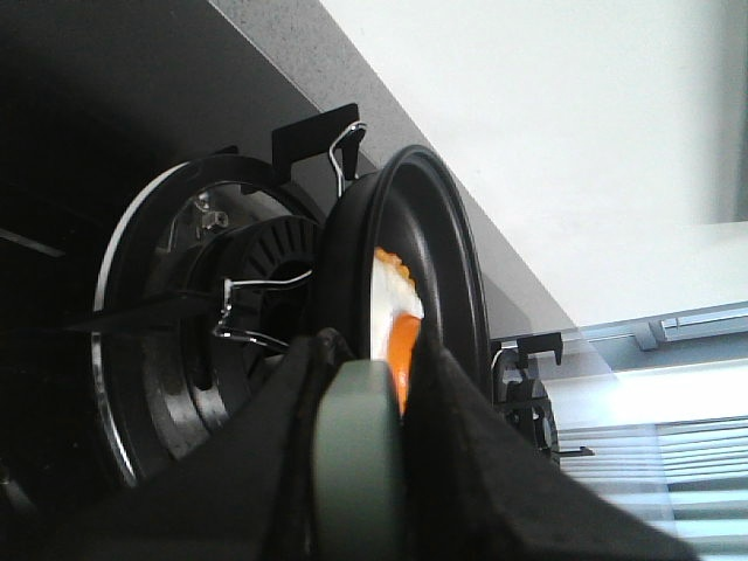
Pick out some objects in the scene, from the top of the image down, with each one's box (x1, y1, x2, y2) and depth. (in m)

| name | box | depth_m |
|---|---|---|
| black round pan | [310, 146, 491, 399] | 0.299 |
| black round plastic part | [182, 216, 320, 416] | 0.255 |
| orange and white object | [370, 248, 424, 414] | 0.232 |

